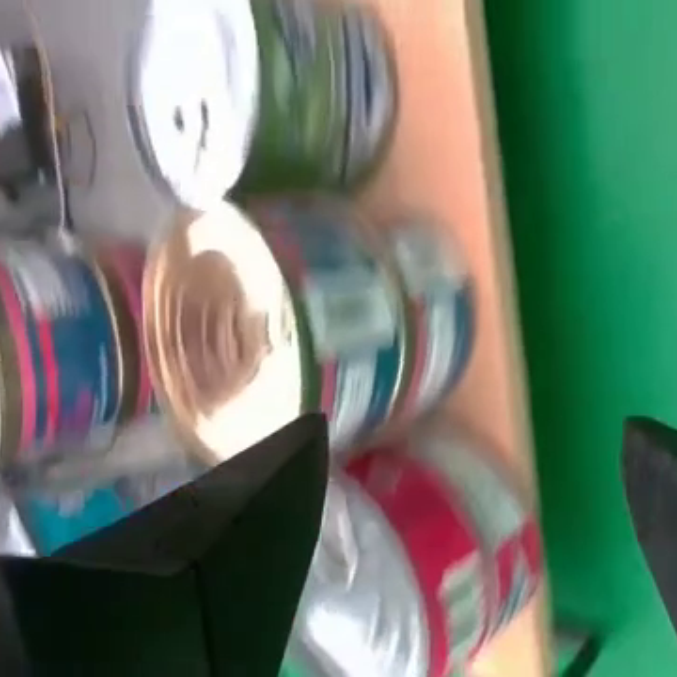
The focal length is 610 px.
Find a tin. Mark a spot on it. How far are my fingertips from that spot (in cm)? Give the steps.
Where the fingertips would meet: pixel (473, 449), depth: about 11.0 cm
Tin: pixel (17, 311), depth: about 20.2 cm
Ahead = object depth - fingertip depth = 20.2 - 11.0 = 9.2 cm
Right of the fingertips: about -14.4 cm
Down from the fingertips: about -3.0 cm
Distance = sqrt(ahead^2 + right^2 + down^2) = sqrt(9.2^2 + (-14.4)^2 + (-3.0)^2) = 17.3 cm
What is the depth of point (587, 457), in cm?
24.9
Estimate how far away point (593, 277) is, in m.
0.233
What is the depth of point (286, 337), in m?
0.155
